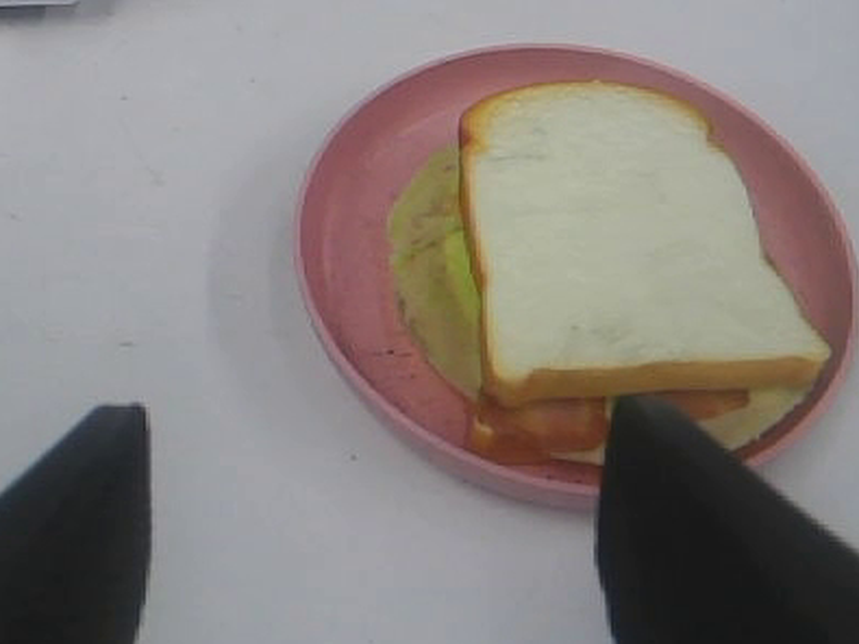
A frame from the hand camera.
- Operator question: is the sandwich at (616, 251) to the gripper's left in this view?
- no
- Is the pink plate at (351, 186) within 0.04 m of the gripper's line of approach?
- no
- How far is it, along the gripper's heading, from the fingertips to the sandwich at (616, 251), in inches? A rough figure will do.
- 9 in
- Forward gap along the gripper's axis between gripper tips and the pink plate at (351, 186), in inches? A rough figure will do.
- 12 in
